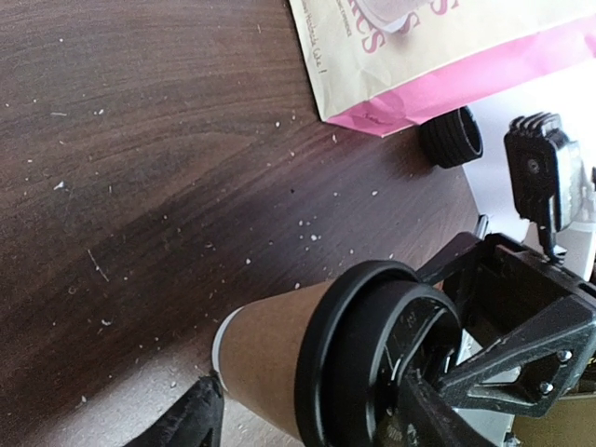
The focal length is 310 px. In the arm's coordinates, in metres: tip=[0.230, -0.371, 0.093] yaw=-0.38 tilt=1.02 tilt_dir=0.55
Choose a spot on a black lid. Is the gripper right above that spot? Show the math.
Black lid: pixel (372, 358)
Where the gripper would land: (309, 392)
Offset right in the picture ≈ 0.007 m
Offset up in the picture ≈ 0.012 m
Picture right, in the arm's axes = (cos(yaw), sin(yaw)) = (cos(-0.38), sin(-0.38)) = (0.929, -0.371)
Picture up, in the arm's axes = (-sin(yaw), cos(yaw)) = (0.371, 0.929)
Move = offset right * picture right + offset up * picture up = 0.007 * (0.929, -0.371) + 0.012 * (0.371, 0.929) = (0.011, 0.009) m
New position = tip + move = (0.230, -0.371) + (0.011, 0.009) = (0.241, -0.362) m
Distance to move = sqrt(0.011^2 + 0.009^2) = 0.014 m
Lined up (within 0.02 m)? 0.014 < 0.02, so yes
